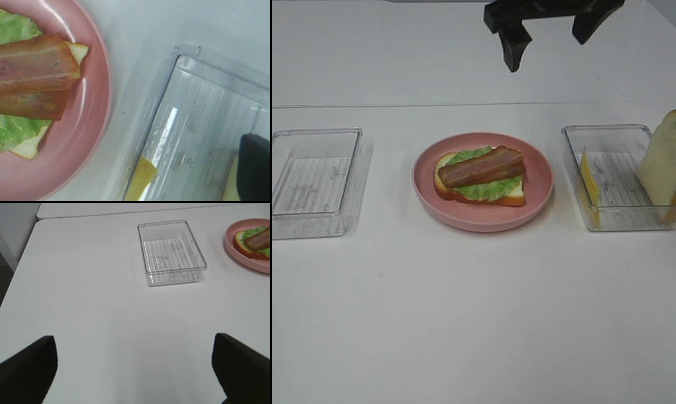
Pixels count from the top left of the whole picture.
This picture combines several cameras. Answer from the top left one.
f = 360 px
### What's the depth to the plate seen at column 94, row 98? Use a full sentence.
The plate seen at column 94, row 98 is at a depth of 326mm.

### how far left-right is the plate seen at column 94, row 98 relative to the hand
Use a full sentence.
I need to move sideways to line up with the plate seen at column 94, row 98, and the move is 3mm left.

